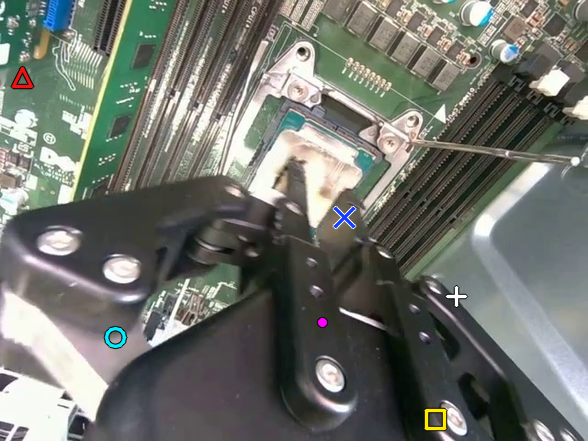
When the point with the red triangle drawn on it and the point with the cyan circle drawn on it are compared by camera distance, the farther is the point with the red triangle drawn on it.
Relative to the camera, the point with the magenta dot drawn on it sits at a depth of 3 inches.
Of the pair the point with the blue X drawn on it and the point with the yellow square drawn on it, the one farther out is the point with the blue X drawn on it.
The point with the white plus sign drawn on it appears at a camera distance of 7 inches.
